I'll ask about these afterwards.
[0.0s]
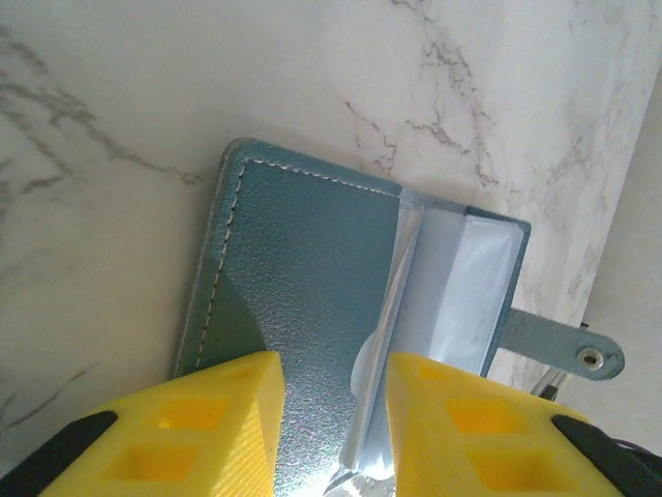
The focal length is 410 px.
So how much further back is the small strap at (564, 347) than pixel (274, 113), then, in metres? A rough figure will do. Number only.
0.09

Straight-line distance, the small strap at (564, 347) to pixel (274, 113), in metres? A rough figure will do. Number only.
0.16

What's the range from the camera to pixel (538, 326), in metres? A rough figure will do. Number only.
0.18

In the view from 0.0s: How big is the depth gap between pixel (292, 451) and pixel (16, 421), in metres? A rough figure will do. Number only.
0.05

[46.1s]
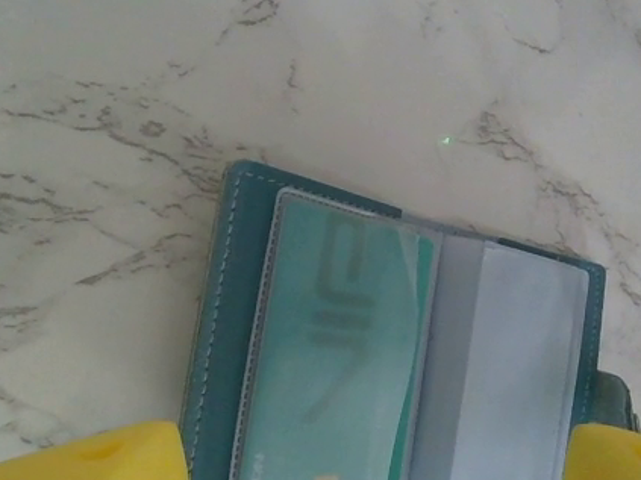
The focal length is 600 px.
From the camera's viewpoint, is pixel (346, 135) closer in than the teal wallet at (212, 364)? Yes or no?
no

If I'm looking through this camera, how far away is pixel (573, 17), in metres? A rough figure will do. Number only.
0.22

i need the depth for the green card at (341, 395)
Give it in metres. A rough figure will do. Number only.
0.16

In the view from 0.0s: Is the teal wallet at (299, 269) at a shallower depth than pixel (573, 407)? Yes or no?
yes

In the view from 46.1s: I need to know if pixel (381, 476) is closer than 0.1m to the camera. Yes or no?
no

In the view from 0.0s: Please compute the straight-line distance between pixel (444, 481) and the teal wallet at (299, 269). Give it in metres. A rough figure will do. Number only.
0.05

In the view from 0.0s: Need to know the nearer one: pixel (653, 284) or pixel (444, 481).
pixel (444, 481)

